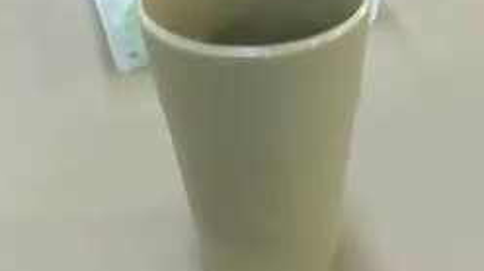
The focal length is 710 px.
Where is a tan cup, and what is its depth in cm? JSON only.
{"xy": [256, 147], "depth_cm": 25.4}
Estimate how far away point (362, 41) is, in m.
0.244
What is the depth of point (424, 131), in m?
0.422
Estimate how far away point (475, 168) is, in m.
0.395
